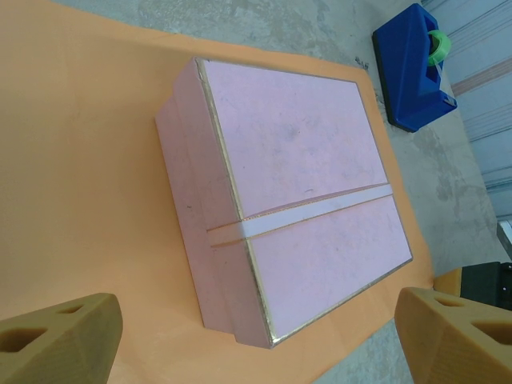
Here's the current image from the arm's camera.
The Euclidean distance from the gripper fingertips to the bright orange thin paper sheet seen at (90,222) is 123 mm.
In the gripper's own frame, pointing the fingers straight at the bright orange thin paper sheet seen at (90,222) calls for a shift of 93 mm left and 21 mm down.
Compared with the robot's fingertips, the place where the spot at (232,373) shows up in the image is lower.
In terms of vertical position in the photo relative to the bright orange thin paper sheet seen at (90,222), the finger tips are further down.
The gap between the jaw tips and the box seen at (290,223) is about 78 mm.
